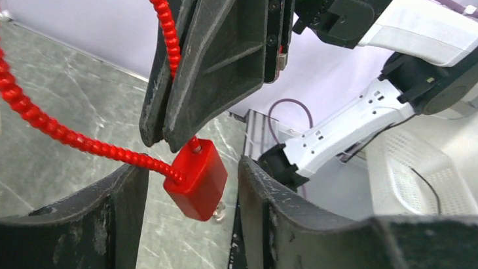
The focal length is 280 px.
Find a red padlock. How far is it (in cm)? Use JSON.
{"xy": [195, 195], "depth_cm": 13.7}
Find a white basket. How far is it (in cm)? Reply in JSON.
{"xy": [397, 151], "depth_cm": 87.4}
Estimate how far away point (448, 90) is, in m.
0.36
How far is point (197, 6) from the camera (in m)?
0.12
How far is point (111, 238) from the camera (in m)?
0.08
